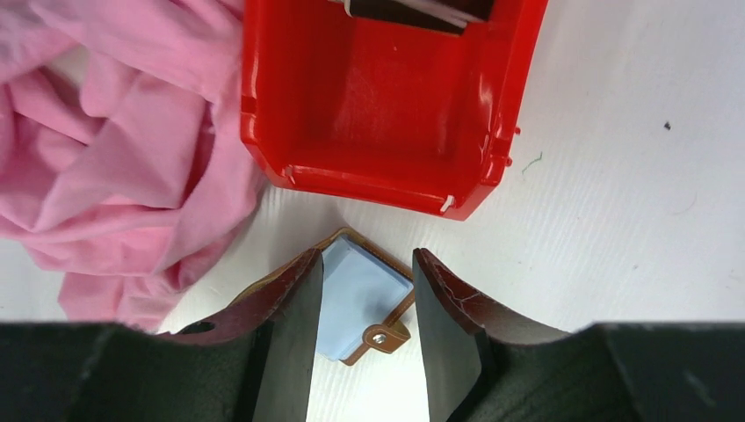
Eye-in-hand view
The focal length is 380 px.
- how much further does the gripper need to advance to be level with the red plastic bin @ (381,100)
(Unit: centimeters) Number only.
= 12.2
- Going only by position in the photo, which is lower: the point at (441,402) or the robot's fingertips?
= the point at (441,402)
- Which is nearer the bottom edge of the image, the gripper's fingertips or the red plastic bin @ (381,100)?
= the gripper's fingertips
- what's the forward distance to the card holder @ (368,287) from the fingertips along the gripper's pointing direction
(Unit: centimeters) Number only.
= 5.6
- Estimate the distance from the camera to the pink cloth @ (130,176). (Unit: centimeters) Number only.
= 21.2
